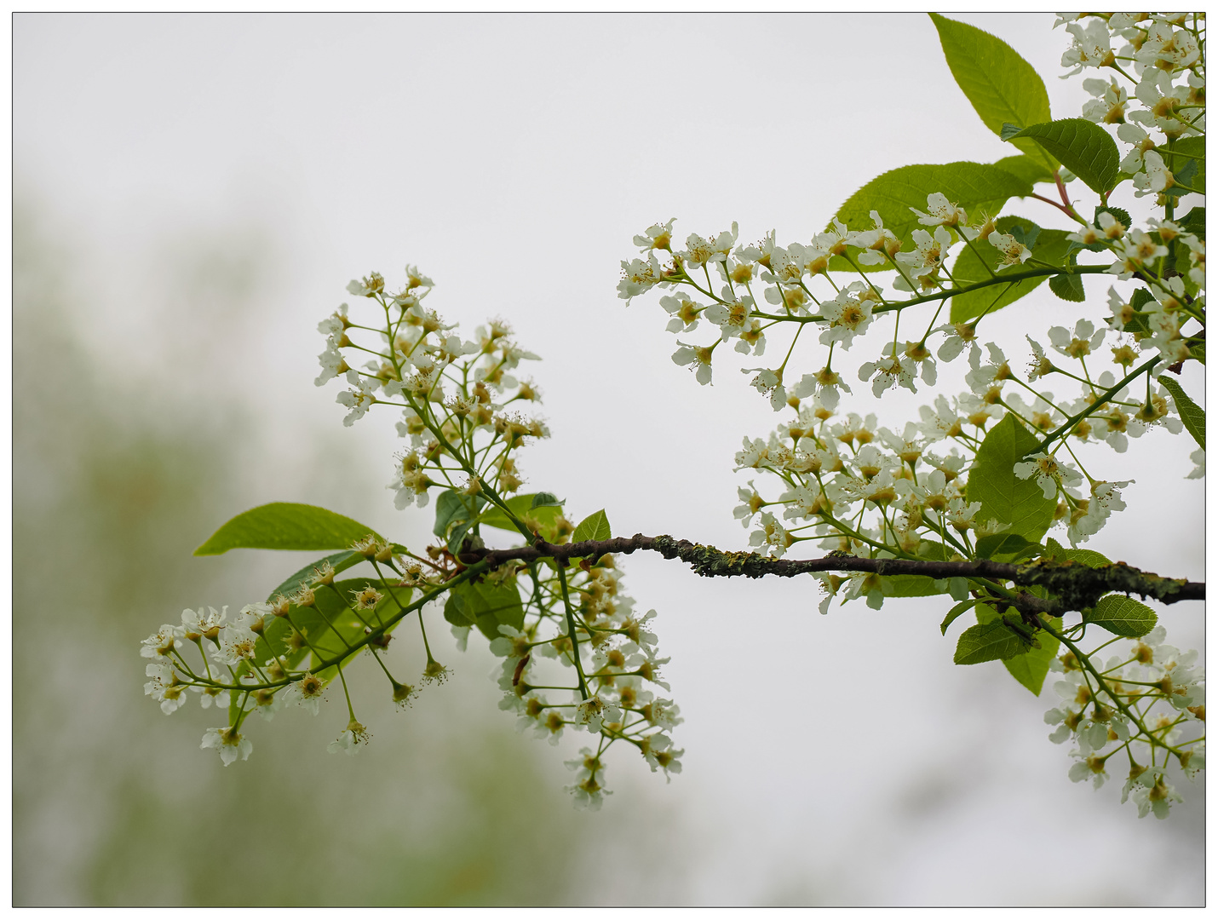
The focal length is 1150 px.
Depth to the small green leaflet near (916,192), please. I need it in m. No need to be exact. The camera is 0.33 m from the small green leaflet near (916,192).
Before I go further, how long is the small branch near (754,565)? I need it in m. No need to be exact. Best guess, 0.17 m.
What's the distance to the small branch near (754,565) from the camera position? I need it in m. No need to be exact. Depth: 0.29 m.
Compute the norm of the vector from the small green leaflet near (916,192) to the small branch near (754,565). I need it in m. No need to be exact. ~0.12 m
